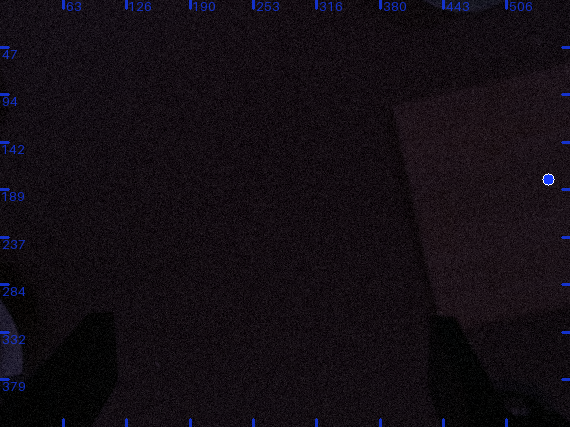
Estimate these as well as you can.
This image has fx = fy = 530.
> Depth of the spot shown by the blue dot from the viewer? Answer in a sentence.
It's roughly 0.502 metres from the lens.
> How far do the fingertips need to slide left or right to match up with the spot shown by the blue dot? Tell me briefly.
Best guess: 0.238 metres to the right.
